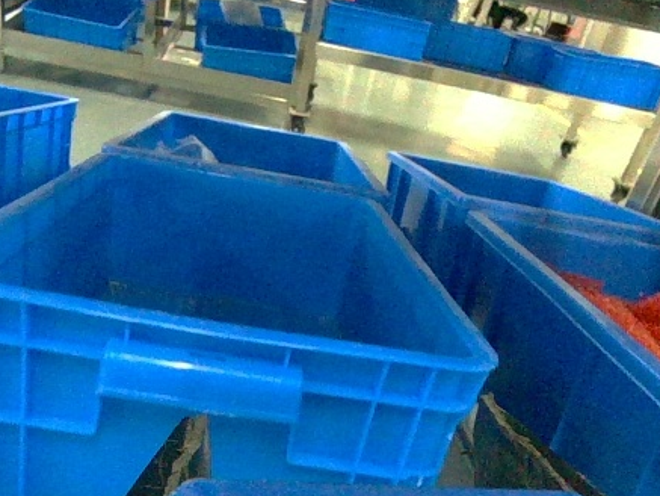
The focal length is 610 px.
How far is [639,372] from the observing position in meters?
0.369

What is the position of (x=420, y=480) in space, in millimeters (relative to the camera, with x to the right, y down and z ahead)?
(52, 134, 347)

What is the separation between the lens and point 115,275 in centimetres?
71.3

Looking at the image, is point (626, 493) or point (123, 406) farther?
point (626, 493)

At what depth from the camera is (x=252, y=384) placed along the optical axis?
0.297 m

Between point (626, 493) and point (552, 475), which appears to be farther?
point (626, 493)

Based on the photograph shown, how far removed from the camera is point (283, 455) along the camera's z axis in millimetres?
329

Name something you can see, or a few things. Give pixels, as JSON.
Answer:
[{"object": "empty blue bin", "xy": [198, 272]}]

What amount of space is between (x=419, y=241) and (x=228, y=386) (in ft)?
2.133

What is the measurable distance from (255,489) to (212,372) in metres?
0.238

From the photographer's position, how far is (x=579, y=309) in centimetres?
45.2

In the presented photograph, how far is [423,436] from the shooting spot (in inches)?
13.15

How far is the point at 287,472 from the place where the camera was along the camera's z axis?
33.5cm

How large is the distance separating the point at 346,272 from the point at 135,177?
0.874 ft

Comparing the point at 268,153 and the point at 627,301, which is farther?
the point at 268,153

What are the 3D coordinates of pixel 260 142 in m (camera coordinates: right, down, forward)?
(-0.129, -0.192, 1.140)

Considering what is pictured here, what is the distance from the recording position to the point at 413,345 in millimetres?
444
